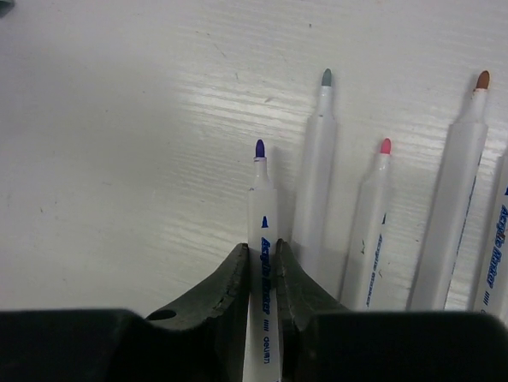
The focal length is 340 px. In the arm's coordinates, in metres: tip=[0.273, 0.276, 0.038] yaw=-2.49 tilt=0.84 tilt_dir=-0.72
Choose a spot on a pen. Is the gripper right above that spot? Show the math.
Pen: pixel (464, 146)
Spot straight below the gripper: (263, 251)
Gap right in the picture ≈ 0.081 m
Gap up in the picture ≈ 0.043 m
Picture right, in the arm's axes = (cos(yaw), sin(yaw)) = (cos(-2.49), sin(-2.49)) = (-0.795, -0.606)
Picture up, in the arm's axes = (-sin(yaw), cos(yaw)) = (0.606, -0.795)
Move = gap right × picture right + gap up × picture up = 0.081 × (-0.795, -0.606) + 0.043 × (0.606, -0.795) = (-0.038, -0.083) m
New position = tip + move = (0.273, 0.276) + (-0.038, -0.083) = (0.235, 0.193) m
Distance to move = √((-0.038)² + (-0.083)²) = 0.091 m
Lined up (within 0.02 m)? 0.091 ≥ 0.02, so no
